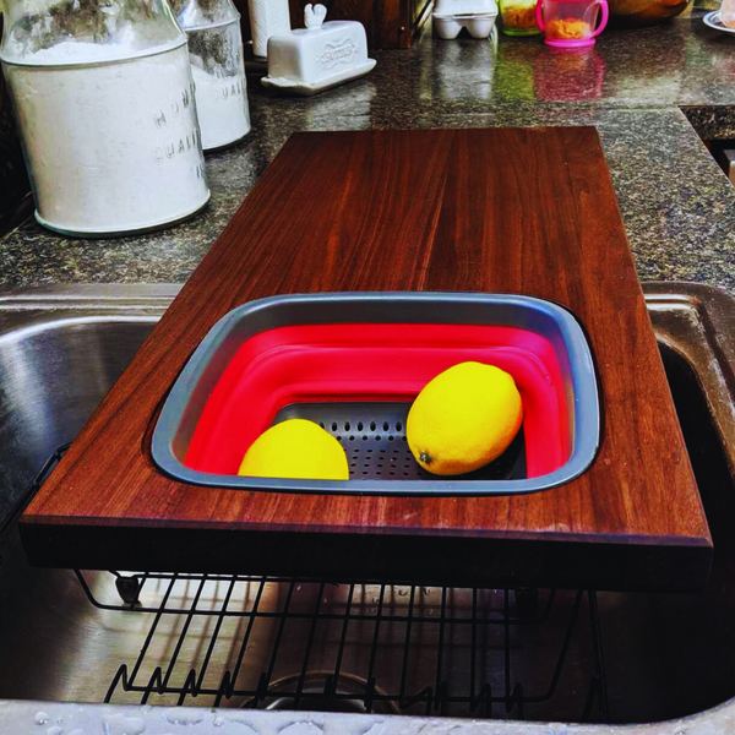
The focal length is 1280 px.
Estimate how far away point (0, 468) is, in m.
1.006
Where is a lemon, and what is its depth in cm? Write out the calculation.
Position in the image: (463, 418)
Edge pixels: (415, 458), (512, 379)
Size in the image = √((512 − 415)² + (458 − 379)²) = 125 px
True size ≈ 7.8 cm
Distance = focal length × true size ÷ size in the image = 1280 × 7.8 ÷ 125 = 79.9 cm
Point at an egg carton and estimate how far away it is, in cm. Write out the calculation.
Position in the image: (464, 22)
Edge pixels: (434, 26), (494, 23)
Size in the image = √((494 − 434)² + (26 − 23)²) = 60 px
True size ≈ 9.8 cm
Distance = focal length × true size ÷ size in the image = 1280 × 9.8 ÷ 60 = 209.1 cm
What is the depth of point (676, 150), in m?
1.317
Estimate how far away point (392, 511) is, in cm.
69.8
